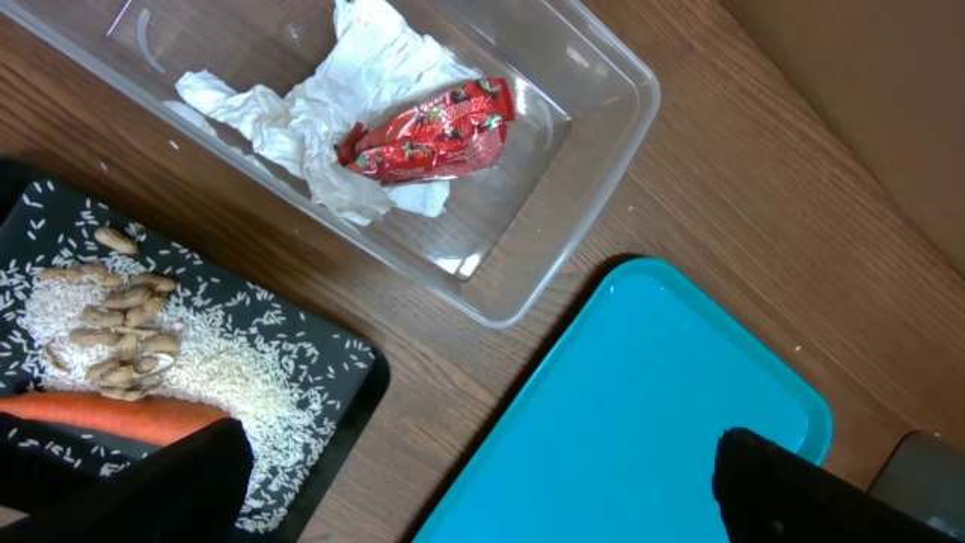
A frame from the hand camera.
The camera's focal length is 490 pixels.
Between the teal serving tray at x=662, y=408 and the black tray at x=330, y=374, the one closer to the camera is the black tray.
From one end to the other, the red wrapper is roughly one hundred twelve millimetres.
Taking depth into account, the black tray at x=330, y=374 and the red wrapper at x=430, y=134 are one hundred eighty-nine millimetres apart.
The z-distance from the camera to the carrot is three hundred thirteen millimetres.
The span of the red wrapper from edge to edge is forty-eight millimetres.
